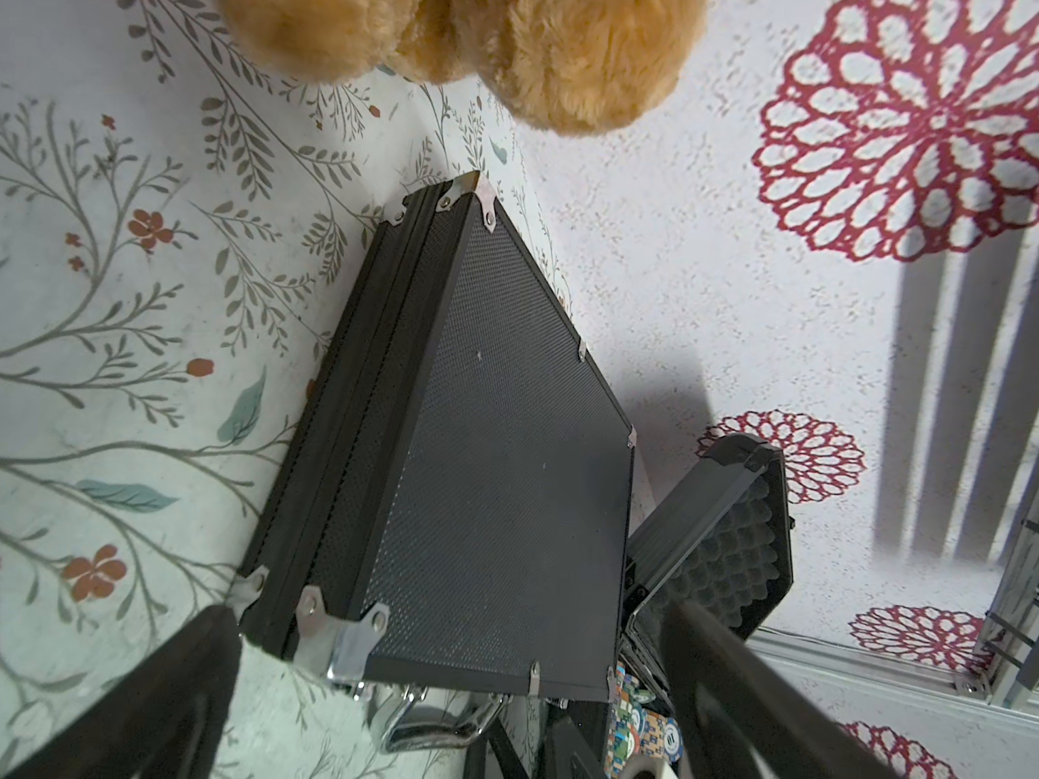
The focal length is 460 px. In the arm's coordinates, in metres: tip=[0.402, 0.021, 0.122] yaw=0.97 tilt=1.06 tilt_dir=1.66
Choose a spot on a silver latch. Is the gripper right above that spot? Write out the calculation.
Silver latch: at (337, 641)
Where the gripper would land: (205, 546)
Offset right in the picture ≈ 0.009 m
Offset up in the picture ≈ -0.019 m
Picture right, in the arm's axes = (cos(yaw), sin(yaw)) = (cos(0.97), sin(0.97)) = (0.565, 0.825)
Picture up, in the arm's axes = (-sin(yaw), cos(yaw)) = (-0.825, 0.565)
Move = offset right × picture right + offset up × picture up = 0.009 × (0.565, 0.825) + (-0.019) × (-0.825, 0.565) = (0.021, -0.003) m
Goal = tip + move = (0.402, 0.021) + (0.021, -0.003) = (0.423, 0.018) m
Length of the move = √(0.021² + (-0.003)²) = 0.021 m
Lined up (within 0.02 m)? 0.021 ≥ 0.02, so no
